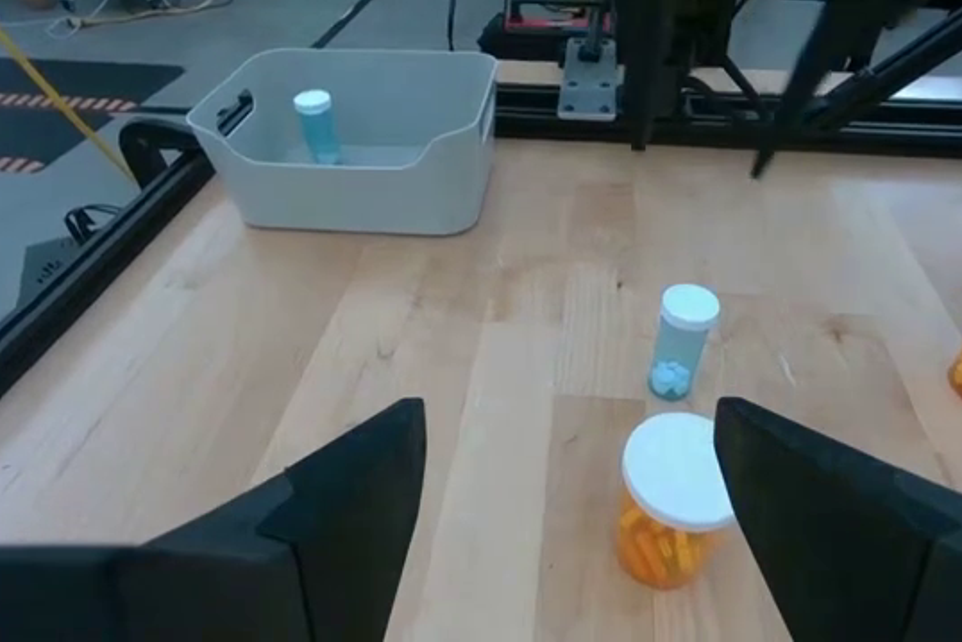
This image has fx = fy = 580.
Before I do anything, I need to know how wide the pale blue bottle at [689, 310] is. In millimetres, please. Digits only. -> 22
